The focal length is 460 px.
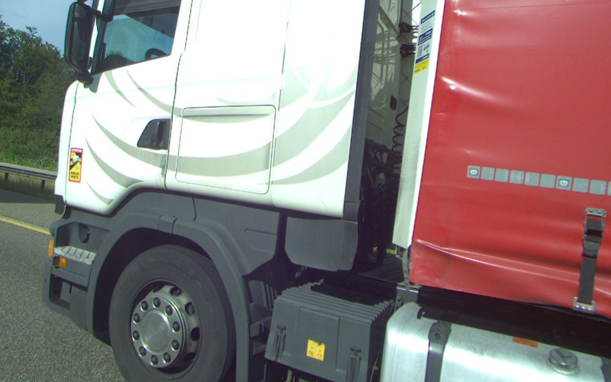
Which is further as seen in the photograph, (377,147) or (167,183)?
(167,183)

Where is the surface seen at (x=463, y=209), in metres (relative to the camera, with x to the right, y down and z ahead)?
(0.68, 0.08, 2.10)

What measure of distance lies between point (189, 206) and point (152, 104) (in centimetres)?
70

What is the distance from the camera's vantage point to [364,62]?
7.66ft

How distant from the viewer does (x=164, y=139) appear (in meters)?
2.84

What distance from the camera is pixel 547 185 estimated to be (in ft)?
6.29

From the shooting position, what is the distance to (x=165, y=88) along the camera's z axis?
2.84 metres

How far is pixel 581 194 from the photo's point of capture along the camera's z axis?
6.39 feet

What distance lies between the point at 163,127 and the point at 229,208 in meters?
0.70

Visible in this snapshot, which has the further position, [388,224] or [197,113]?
[197,113]

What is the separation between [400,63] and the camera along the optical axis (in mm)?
2219

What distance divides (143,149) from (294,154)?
3.59ft

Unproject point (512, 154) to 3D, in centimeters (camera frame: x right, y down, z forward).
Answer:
(102, -18, 244)

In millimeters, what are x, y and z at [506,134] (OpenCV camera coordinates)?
(989, -275, 2429)

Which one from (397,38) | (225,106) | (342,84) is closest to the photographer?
(397,38)

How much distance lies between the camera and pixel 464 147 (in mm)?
2103

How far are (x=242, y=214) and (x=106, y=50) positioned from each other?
1601 mm

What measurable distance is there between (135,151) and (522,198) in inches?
88.6

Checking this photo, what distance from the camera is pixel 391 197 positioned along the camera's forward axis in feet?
7.47

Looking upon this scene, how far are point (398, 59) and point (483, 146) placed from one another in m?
0.61

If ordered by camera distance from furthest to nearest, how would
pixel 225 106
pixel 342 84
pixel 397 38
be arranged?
pixel 225 106
pixel 342 84
pixel 397 38

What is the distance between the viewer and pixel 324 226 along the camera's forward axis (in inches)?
95.5
